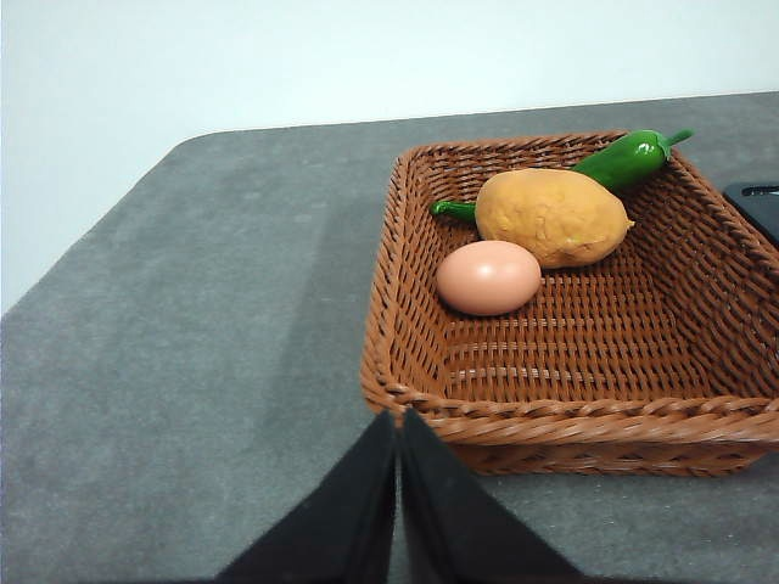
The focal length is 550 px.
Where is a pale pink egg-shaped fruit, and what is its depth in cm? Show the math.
Location: (489, 275)
Opposite edges: (437, 278), (541, 278)
Size in pixels = 541 - 437 = 104 px
Physical size ~ 6.0 cm
Depth = focal length * physical size / size in pixels = 550 * 6.0 / 104 = 31.7 cm
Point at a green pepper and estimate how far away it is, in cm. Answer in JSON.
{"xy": [627, 157], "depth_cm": 36.8}
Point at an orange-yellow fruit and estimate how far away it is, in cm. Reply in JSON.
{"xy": [554, 218], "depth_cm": 32.5}
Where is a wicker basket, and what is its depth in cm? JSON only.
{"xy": [414, 366], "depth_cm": 25.5}
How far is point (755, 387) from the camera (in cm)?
24.8
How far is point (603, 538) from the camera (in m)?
0.220
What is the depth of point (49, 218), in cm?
76.8
